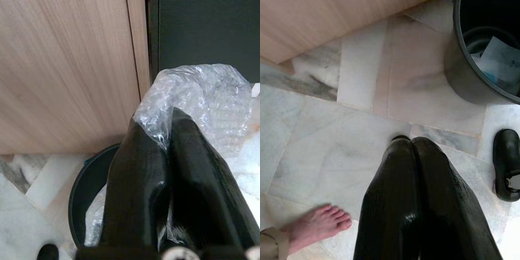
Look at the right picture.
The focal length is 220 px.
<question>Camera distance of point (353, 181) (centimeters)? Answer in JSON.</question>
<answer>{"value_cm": 64.0}</answer>
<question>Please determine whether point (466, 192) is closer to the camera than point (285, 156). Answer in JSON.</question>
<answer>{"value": true}</answer>
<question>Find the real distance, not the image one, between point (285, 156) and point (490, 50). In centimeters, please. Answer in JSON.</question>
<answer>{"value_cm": 65.0}</answer>
